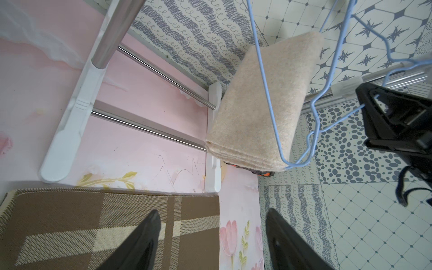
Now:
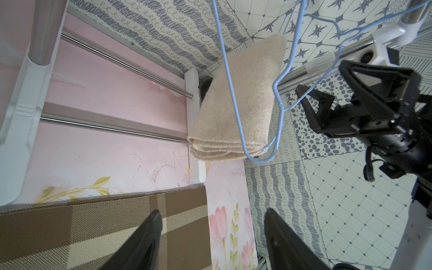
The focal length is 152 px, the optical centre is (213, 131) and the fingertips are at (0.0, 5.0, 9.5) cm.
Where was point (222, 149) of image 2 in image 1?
[240, 159]
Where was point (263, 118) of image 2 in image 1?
[287, 134]
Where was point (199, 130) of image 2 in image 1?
[217, 134]
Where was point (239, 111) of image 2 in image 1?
[262, 122]
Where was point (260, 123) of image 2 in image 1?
[284, 140]
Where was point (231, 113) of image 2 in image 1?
[252, 122]
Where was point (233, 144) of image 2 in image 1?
[253, 157]
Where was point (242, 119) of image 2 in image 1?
[265, 133]
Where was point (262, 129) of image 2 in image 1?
[286, 147]
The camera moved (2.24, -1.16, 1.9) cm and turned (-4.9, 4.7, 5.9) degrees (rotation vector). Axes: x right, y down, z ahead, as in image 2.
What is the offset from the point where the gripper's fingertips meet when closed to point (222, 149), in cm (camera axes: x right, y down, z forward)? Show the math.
Match in image 1: (240, 159)
Lens distortion: small
Without the rotation = (240, 159) rotated by (4.9, -4.7, -5.9) degrees = (229, 143)
Shift in x = 229 - 222 = 7 px, too small to triangulate
Estimated depth ≈ 29.5 cm
Right of the camera ≈ 1.8 cm
Down from the camera ≈ 3.2 cm
From the fingertips = (right, down, depth) - fingertips = (1.8, 3.2, 29.5) - (0.0, 5.0, 9.5) = (1.8, -1.8, 20.0) cm
Would closing now pinch that exact spot? no
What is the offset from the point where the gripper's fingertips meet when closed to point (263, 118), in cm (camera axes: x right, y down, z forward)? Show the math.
Match in image 1: (287, 134)
Lens distortion: small
Without the rotation = (287, 134) rotated by (4.9, -4.7, -5.9) degrees = (272, 114)
Shift in x = 272 - 263 = 9 px, too small to triangulate
Estimated depth ≈ 26.4 cm
Right of the camera = (x - centre x) * depth / focal length = (263 - 213) * 26.4 / 152 = 8.7 cm
Down from the camera = (y - centre y) * depth / focal length = (118 - 131) * 26.4 / 152 = -2.3 cm
From the fingertips = (right, down, depth) - fingertips = (8.7, -2.3, 26.4) - (0.0, 5.0, 9.5) = (8.7, -7.3, 16.9) cm
Would closing now pinch that exact spot? no
